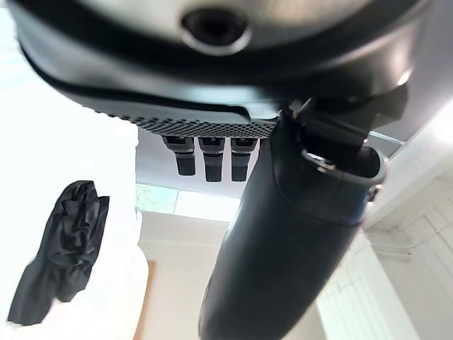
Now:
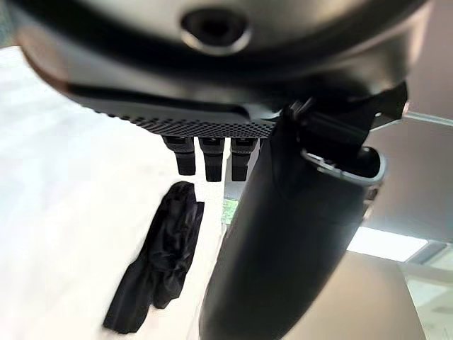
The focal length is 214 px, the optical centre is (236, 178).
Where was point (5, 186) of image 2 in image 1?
out of view
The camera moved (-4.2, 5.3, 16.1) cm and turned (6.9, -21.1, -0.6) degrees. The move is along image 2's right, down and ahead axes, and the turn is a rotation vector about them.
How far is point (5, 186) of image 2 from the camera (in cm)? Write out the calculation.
Match in image 1: out of view, so can't triangulate
Depth by eye ≈ 14.7 cm
